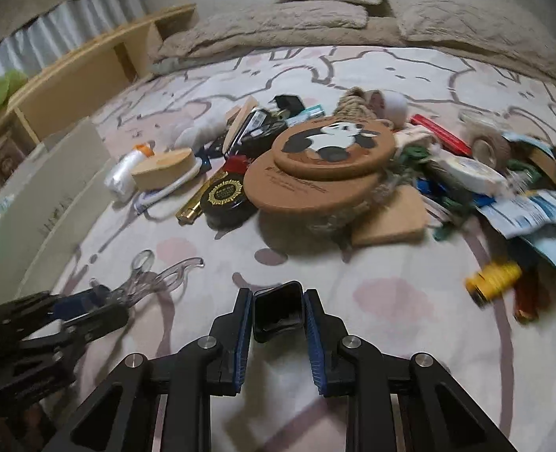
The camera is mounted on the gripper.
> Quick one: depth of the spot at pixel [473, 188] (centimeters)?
14.3 centimeters
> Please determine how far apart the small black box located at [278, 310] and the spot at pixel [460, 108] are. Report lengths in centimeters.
35.7 centimeters
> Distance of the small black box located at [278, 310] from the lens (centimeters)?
10.9 centimeters
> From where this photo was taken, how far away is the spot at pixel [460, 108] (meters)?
0.242 meters
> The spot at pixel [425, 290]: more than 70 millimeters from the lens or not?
Yes
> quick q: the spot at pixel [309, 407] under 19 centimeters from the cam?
Yes
